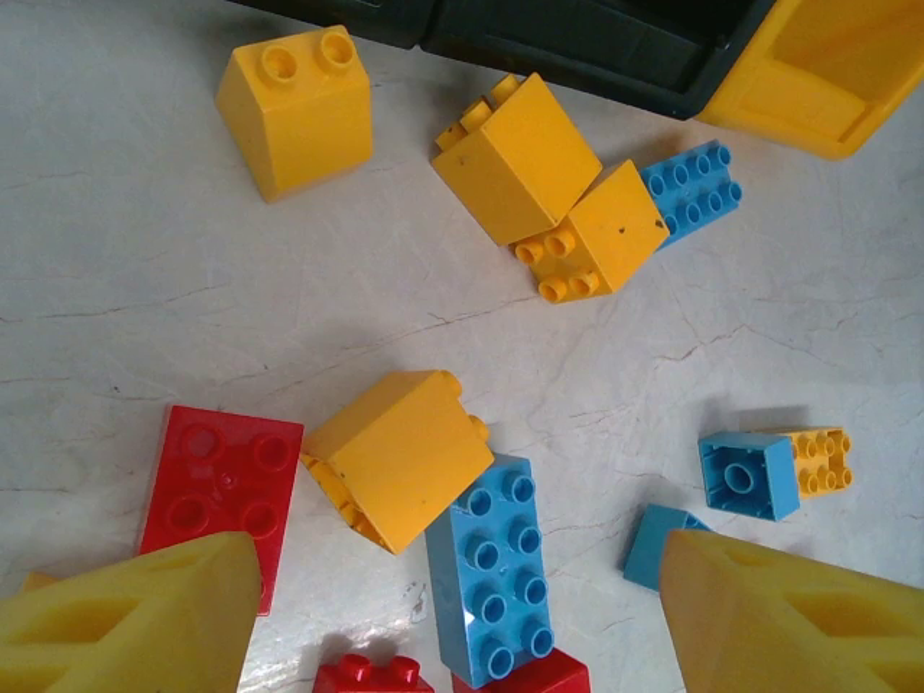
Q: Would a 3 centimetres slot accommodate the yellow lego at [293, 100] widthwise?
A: no
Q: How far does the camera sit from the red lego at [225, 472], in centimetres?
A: 13 centimetres
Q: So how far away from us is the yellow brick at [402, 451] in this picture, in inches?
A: 6 inches
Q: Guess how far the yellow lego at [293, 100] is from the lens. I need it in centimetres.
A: 14 centimetres
